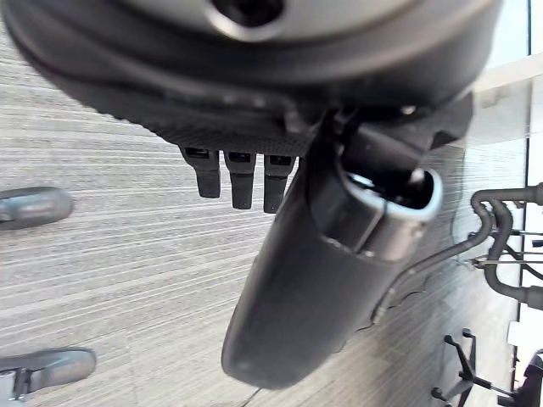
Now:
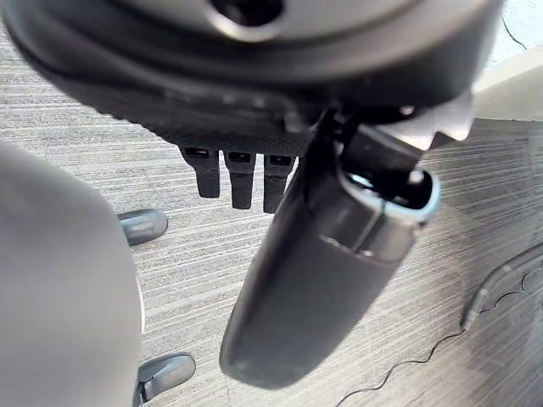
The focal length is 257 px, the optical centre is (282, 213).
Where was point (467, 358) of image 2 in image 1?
[373, 348]
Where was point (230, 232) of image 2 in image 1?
[151, 221]
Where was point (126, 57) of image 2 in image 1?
on the gripper
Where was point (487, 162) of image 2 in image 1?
hidden
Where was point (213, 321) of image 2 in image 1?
[122, 316]
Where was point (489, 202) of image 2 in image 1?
hidden
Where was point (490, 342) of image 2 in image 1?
[394, 334]
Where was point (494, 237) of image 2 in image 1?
hidden
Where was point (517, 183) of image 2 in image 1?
hidden
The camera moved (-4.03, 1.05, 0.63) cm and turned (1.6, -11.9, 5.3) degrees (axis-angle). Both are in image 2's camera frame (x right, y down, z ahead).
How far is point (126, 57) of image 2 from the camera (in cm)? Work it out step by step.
In image 1: it moves with the camera, so can't triangulate
Depth ≈ 4.4 cm
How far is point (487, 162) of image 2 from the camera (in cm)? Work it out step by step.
In image 1: hidden, so can't triangulate
Depth ≈ 114.7 cm
